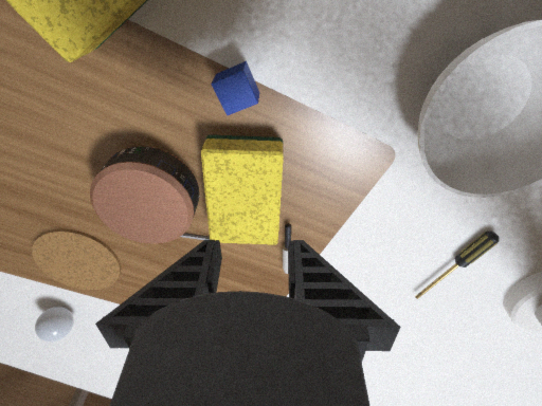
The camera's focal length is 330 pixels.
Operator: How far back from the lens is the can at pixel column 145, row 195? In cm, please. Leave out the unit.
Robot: 26.8
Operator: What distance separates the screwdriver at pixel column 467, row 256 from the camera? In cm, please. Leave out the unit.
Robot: 33.6
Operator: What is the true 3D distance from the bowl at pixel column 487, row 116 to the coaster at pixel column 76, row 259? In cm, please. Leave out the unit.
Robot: 40.8
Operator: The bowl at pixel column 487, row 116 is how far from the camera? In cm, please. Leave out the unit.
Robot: 25.7
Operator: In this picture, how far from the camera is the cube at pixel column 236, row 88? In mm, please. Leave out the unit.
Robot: 227
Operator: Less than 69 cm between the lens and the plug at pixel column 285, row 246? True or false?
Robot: True
